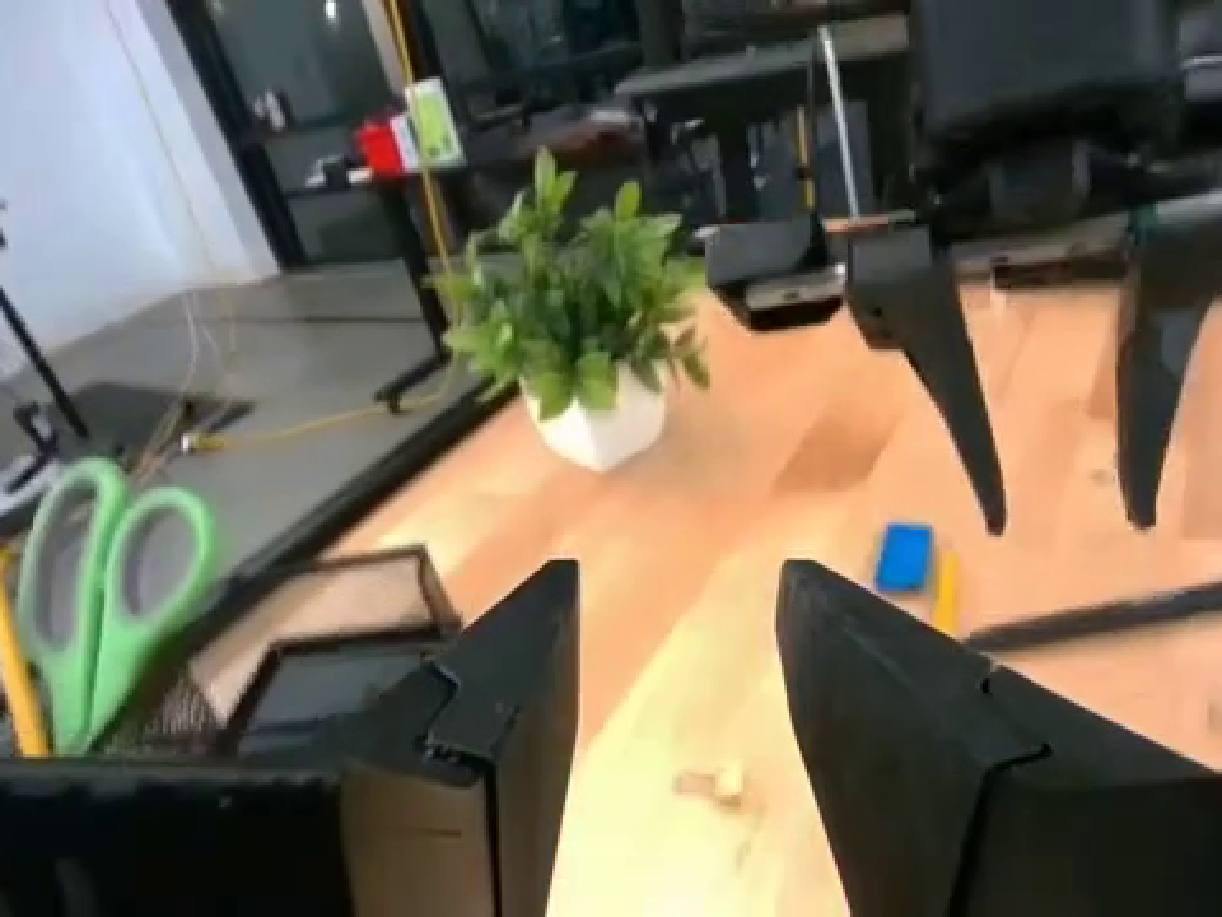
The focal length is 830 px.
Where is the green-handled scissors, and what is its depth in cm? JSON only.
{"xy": [120, 546], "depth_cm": 28.3}
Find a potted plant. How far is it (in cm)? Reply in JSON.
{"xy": [574, 329], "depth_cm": 46.9}
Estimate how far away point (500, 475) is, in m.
0.544
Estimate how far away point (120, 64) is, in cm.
431.2
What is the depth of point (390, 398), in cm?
309.8
